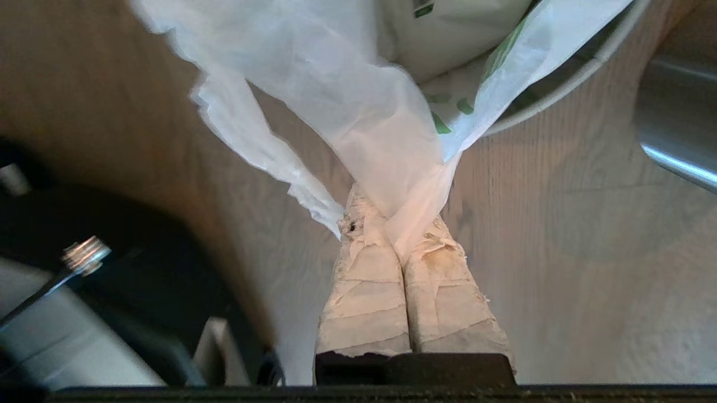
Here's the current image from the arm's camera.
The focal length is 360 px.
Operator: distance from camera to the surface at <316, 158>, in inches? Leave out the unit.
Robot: 20.7
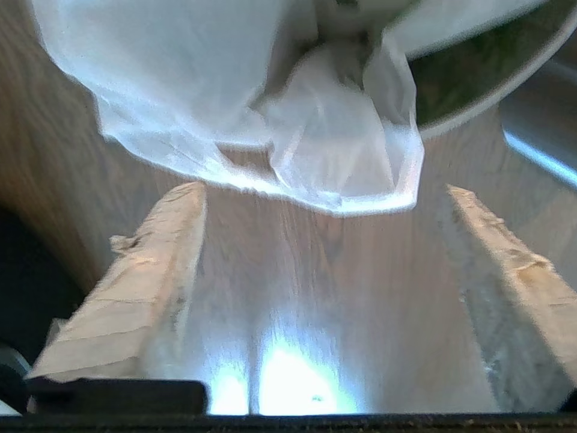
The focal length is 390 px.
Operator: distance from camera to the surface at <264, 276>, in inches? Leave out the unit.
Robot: 25.2
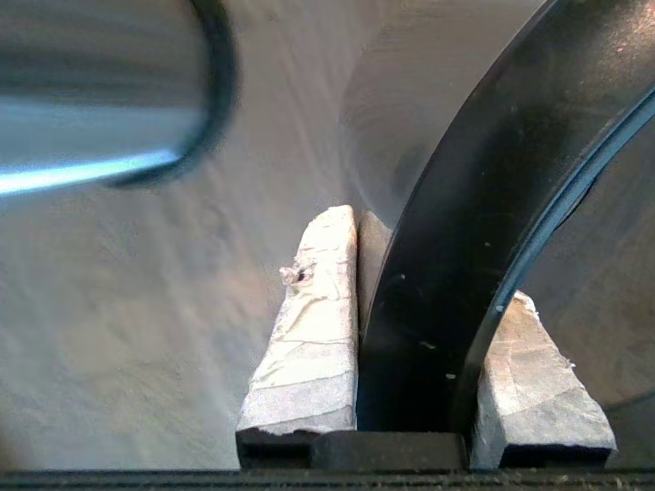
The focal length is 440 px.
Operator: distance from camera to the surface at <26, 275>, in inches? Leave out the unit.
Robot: 20.3
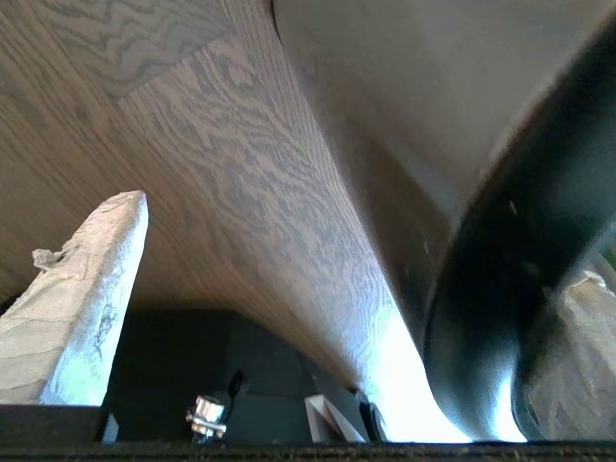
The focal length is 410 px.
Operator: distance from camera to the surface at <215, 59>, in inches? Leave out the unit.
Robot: 14.5
